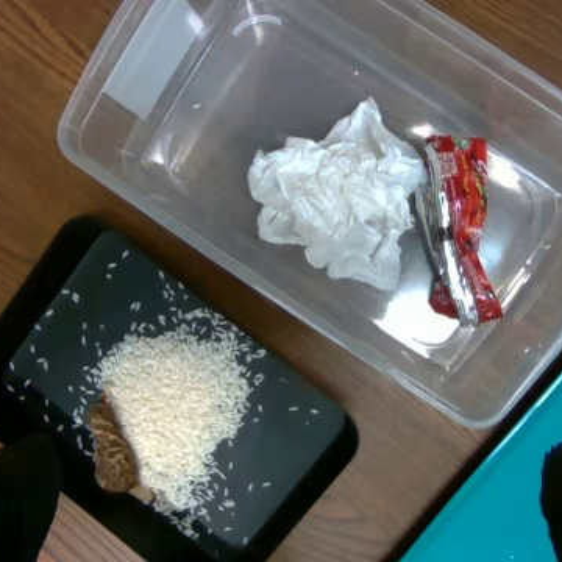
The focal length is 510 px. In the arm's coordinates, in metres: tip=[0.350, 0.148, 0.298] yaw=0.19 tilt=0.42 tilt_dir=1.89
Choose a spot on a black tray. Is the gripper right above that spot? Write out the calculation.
Black tray: at (292, 450)
Spot straight below the gripper: (322, 325)
Offset right in the image ~ -0.025 m
Offset up in the image ~ -0.112 m
Image right, in the arm's axes = (cos(yaw), sin(yaw)) = (cos(0.19), sin(0.19)) = (0.982, 0.189)
Image up, in the arm's axes = (-sin(yaw), cos(yaw)) = (-0.189, 0.982)
Move = offset right * image right + offset up * image up = -0.025 * (0.982, 0.189) + (-0.112) * (-0.189, 0.982) = (-0.003, -0.115) m
Goal = tip + move = (0.350, 0.148) + (-0.003, -0.115) = (0.347, 0.033) m
Length of the move = sqrt((-0.003)**2 + (-0.115)**2) = 0.115 m
Lined up (within 0.02 m)? 0.115 >= 0.02, so no
